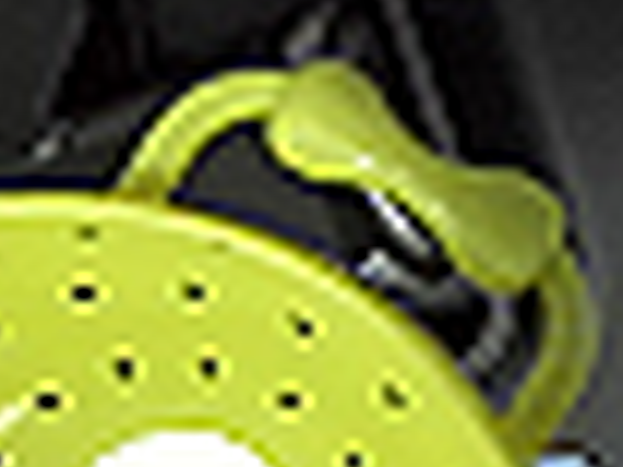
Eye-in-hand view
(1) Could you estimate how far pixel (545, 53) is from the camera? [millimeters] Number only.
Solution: 436
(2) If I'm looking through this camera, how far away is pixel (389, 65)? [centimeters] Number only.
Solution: 43.0
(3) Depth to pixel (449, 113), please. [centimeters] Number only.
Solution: 43.1
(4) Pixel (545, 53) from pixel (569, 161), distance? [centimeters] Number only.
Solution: 4.5
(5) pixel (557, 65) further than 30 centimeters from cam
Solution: yes
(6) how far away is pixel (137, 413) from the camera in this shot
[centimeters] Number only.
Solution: 15.0
